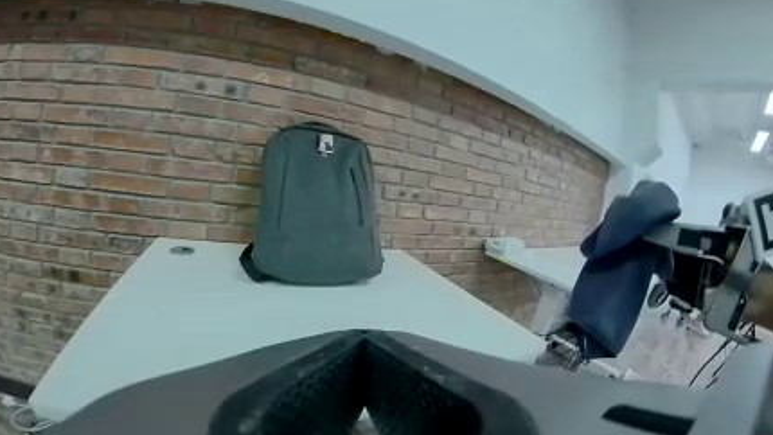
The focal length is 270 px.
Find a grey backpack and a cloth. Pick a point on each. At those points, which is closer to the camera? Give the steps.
Grey backpack: at (319, 234), depth ≈ 56.7 cm
Cloth: at (606, 248), depth ≈ 24.6 cm
Depths: 24.6 < 56.7
Closer: cloth
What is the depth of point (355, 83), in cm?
82.5
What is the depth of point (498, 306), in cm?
132.9
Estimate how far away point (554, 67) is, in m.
1.017
